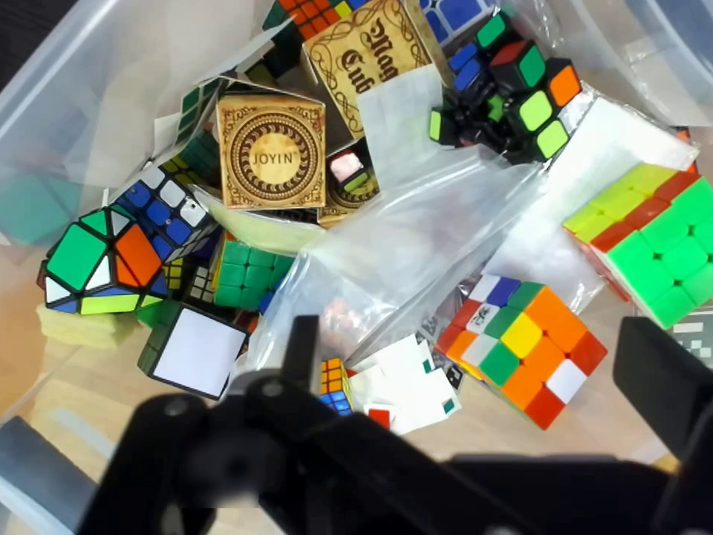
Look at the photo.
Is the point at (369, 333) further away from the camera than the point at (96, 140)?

yes

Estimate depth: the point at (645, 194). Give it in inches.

10.7 inches

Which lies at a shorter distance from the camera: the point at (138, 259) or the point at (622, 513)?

the point at (622, 513)

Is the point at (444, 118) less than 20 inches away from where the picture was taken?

yes

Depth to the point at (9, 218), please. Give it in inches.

12.8 inches

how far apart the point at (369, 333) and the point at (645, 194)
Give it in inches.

7.4 inches

